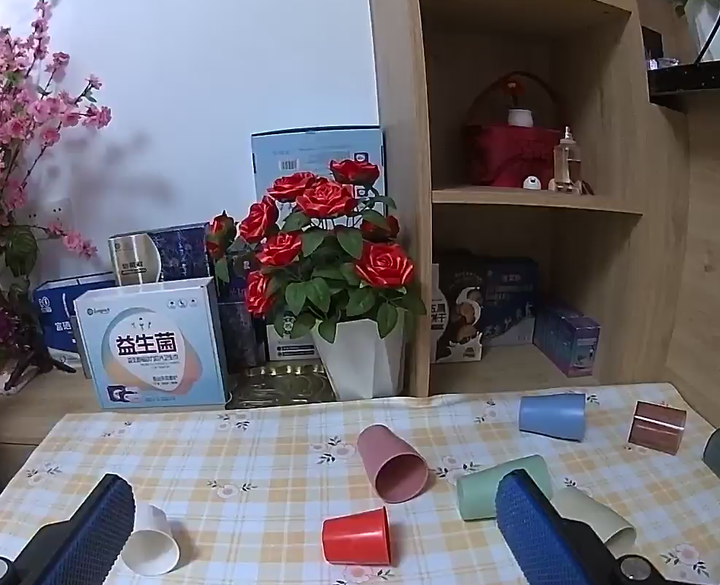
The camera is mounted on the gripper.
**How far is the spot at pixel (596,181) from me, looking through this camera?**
Approximately 83.0 centimetres

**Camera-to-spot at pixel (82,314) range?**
Approximately 73.5 centimetres

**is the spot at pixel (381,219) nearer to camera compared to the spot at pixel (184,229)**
Yes

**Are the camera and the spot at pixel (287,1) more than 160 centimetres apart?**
No

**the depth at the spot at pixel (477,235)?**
Approximately 104.3 centimetres

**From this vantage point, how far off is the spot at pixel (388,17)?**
Approximately 72.2 centimetres

